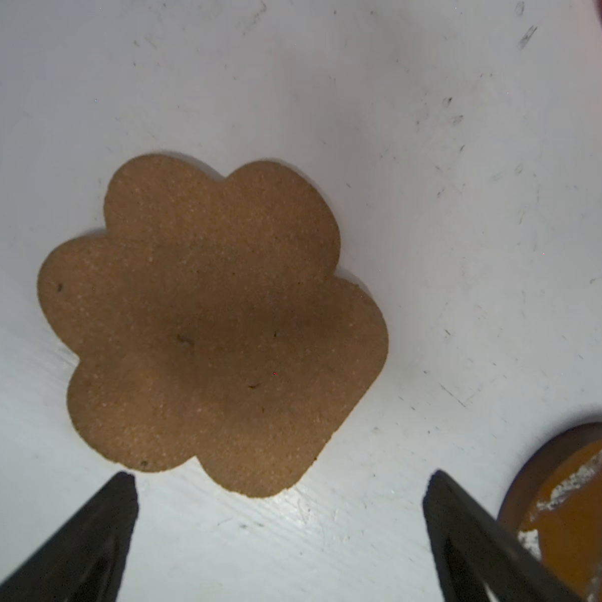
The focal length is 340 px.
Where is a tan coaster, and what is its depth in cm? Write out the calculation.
Location: (210, 322)
Edge pixels: (102, 456), (317, 190)
Size in pixels = sqrt((317 - 102)^2 + (456 - 190)^2) = 342 px
Physical size ≈ 12.0 cm
Depth = focal length * physical size / size in pixels = 340 * 12.0 / 342 = 11.9 cm
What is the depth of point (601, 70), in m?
0.15
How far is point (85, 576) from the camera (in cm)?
7.2
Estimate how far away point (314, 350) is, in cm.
13.2
